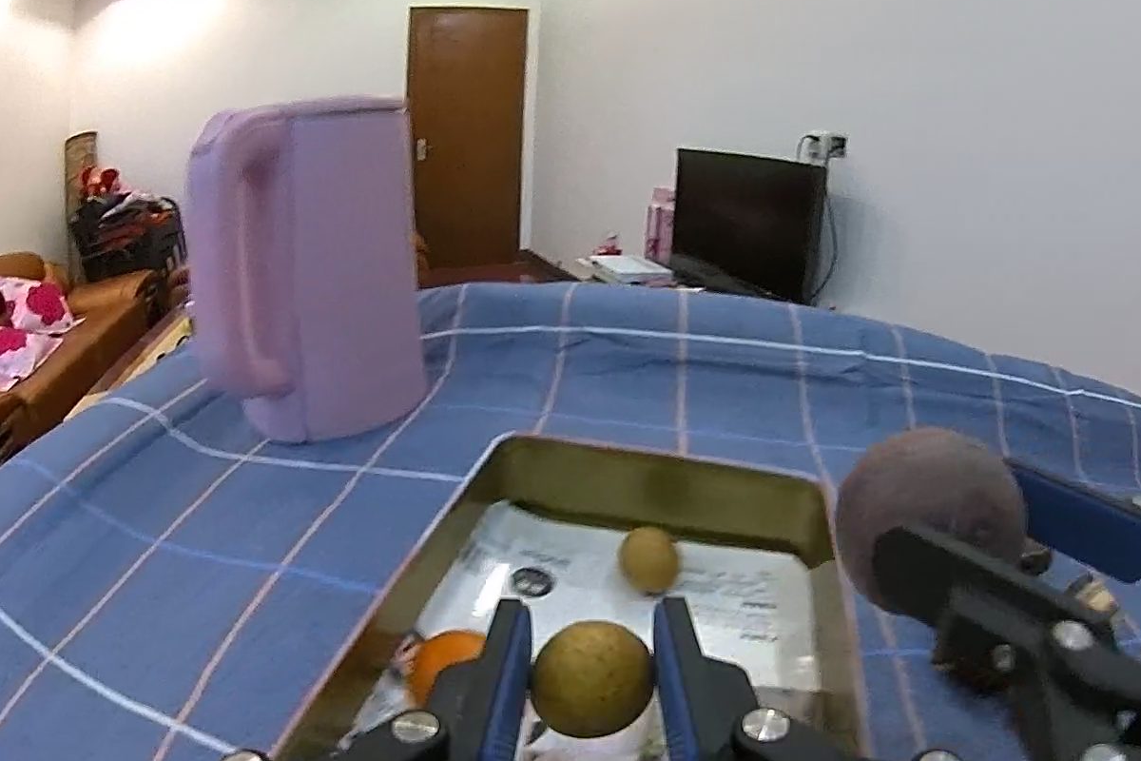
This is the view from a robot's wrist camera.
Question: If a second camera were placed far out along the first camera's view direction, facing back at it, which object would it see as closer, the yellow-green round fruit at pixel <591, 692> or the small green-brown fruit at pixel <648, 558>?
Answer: the small green-brown fruit

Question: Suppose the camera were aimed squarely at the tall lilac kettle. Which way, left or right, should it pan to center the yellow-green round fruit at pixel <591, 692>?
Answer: right

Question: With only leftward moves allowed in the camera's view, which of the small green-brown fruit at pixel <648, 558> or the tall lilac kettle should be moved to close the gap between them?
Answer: the small green-brown fruit

